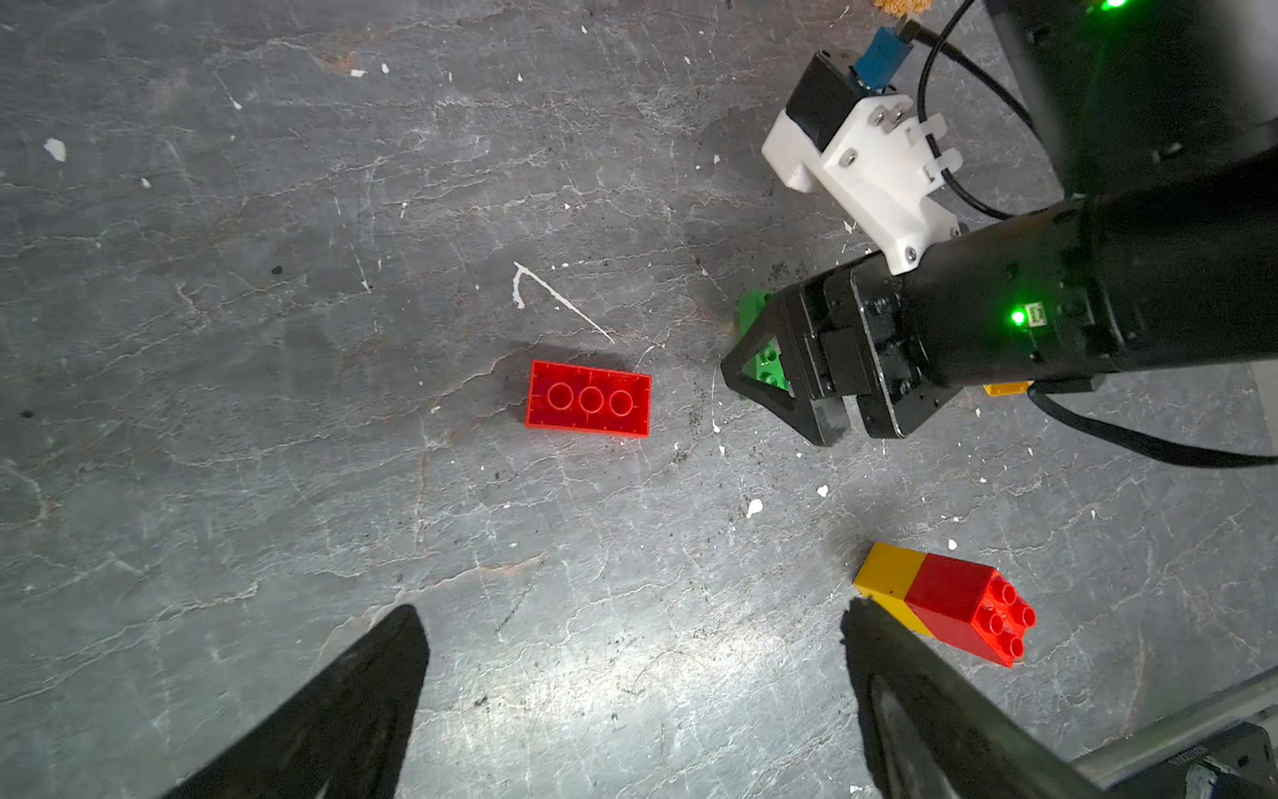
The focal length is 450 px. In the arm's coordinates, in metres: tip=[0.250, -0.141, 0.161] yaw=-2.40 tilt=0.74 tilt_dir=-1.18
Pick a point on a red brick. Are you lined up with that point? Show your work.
Red brick: at (587, 401)
Spot straight below the gripper: (552, 547)
Gap right in the picture ~ 0.013 m
Gap up in the picture ~ 0.071 m
Picture right, in the arm's axes = (cos(yaw), sin(yaw)) = (cos(-2.40), sin(-2.40)) = (-0.737, -0.675)
Picture up, in the arm's axes = (-sin(yaw), cos(yaw)) = (0.675, -0.737)
Move = gap right * picture right + gap up * picture up = 0.013 * (-0.737, -0.675) + 0.071 * (0.675, -0.737) = (0.038, -0.061) m
New position = tip + move = (0.250, -0.141) + (0.038, -0.061) = (0.288, -0.202) m
Distance to move = sqrt(0.038**2 + (-0.061)**2) = 0.072 m
Lined up (within 0.02 m)? 0.072 >= 0.02, so no
